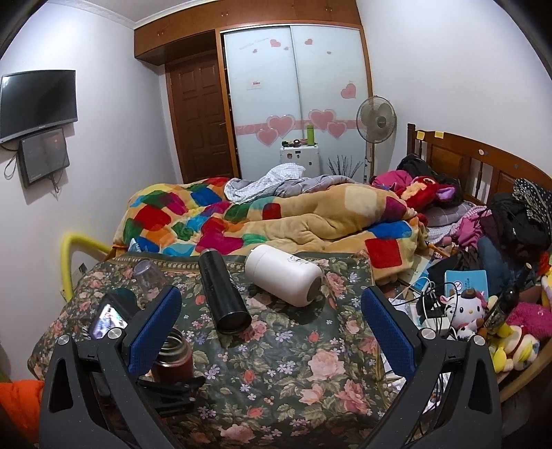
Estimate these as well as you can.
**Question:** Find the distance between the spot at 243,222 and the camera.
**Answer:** 879 mm

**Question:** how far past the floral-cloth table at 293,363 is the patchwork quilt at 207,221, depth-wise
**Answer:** 570 mm

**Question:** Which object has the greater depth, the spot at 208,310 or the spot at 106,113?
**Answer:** the spot at 106,113

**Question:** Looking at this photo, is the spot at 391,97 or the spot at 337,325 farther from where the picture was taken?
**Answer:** the spot at 391,97

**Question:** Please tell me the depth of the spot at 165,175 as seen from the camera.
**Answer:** 2548 mm

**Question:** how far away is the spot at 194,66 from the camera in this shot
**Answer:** 2122 mm

